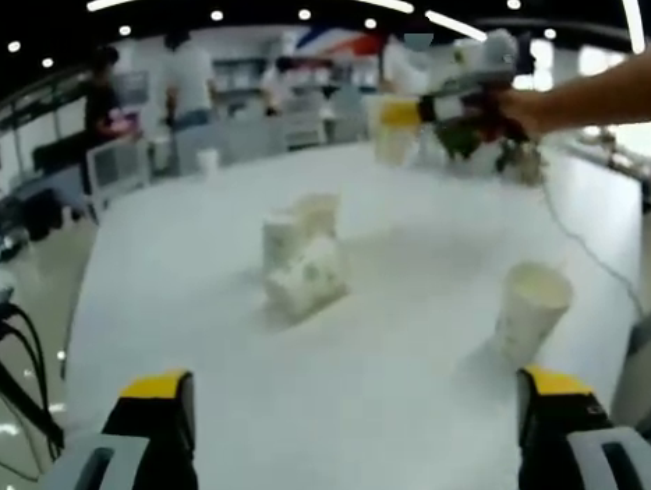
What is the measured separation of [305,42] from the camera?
4526 millimetres

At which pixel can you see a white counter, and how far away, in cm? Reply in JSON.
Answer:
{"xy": [290, 408], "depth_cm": 23.4}

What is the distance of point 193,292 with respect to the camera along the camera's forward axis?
0.388 meters

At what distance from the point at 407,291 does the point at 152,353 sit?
1.076 feet

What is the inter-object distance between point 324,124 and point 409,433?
10.256 ft

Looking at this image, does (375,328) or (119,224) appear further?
(119,224)

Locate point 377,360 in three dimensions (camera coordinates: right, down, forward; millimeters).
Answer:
(50, 115, 278)

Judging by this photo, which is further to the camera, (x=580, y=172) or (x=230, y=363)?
(x=580, y=172)

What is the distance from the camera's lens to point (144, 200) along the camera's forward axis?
2.663 ft

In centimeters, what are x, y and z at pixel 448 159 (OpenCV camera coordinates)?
(46.4, -32.7, 103.5)

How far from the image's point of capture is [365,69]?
511.6cm

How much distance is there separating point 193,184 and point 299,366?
0.806m

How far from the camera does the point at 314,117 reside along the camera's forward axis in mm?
2962

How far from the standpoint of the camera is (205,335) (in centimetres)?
31.6

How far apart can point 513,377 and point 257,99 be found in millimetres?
5251

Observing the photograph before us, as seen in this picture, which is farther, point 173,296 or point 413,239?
point 413,239

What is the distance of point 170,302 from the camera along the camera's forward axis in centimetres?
37.0

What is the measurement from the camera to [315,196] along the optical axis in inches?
17.98

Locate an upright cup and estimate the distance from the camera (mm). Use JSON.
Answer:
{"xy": [527, 310], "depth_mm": 202}
